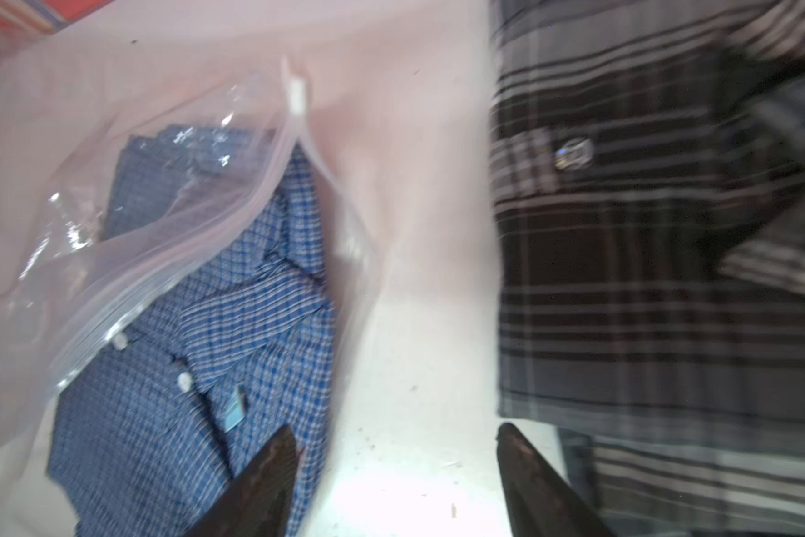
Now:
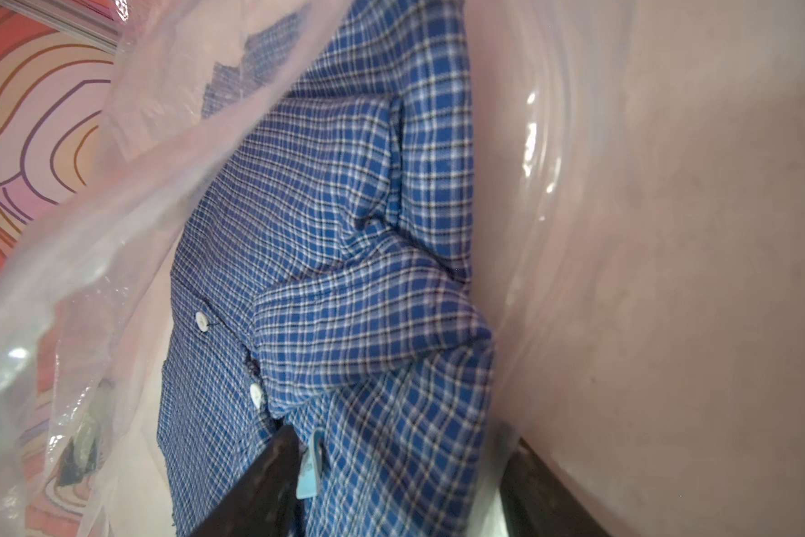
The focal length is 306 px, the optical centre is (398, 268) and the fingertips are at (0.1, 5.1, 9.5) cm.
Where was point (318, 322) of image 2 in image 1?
[238, 317]
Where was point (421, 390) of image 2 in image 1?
[303, 336]
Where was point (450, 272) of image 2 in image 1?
[314, 279]
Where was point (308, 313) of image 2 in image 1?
[230, 313]
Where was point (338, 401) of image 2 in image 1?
[254, 359]
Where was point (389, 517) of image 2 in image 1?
[289, 406]
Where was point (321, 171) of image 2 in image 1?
[238, 234]
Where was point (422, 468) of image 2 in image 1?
[305, 372]
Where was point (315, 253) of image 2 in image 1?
[232, 277]
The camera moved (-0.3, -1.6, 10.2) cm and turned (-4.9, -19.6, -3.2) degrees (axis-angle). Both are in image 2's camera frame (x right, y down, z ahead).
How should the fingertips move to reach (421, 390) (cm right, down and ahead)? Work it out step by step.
In image 1: (303, 336)
Lens distortion: small
Corrected for the turn = (303, 336) rotated by (4.9, 19.6, 3.2) degrees = (408, 304)
Disparity in y = 304 - 390 = -86 px
Pixels from centre = 304 - 268 = 36 px
Depth = (focal length * move down - pixels from centre * move ahead) / disparity = (306 * (-1.6) - 36 * 10.2) / (-86) = (-489.6 - 367.2) / (-86) = -856.8 / (-86) = 10.0 cm
Right of the camera ≈ 0.8 cm
Down from the camera ≈ 3.7 cm
Offset = (right, down, depth) - fingertips = (0.8, 3.7, 10.0) - (0.1, 5.1, 9.5) = (0.7, -1.4, 0.5) cm
Is that point where the fingertips would close? maybe
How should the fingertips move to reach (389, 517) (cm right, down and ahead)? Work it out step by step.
In image 1: (289, 406)
Lens distortion: small
Corrected for the turn = (289, 406) rotated by (4.9, 19.6, 3.2) degrees = (394, 365)
Disparity in y = 365 - 517 = -152 px
Pixels from centre = 365 - 268 = 97 px
Depth = (focal length * move down - pixels from centre * move ahead) / disparity = (306 * (-1.6) - 97 * 10.2) / (-152) = (-489.6 - 989.4) / (-152) = -1479 / (-152) = 9.7 cm
Right of the camera ≈ -0.3 cm
Down from the camera ≈ 7.4 cm
Offset = (right, down, depth) - fingertips = (-0.3, 7.4, 9.7) - (0.1, 5.1, 9.5) = (-0.4, 2.3, 0.2) cm
Is that point where the fingertips would close? no
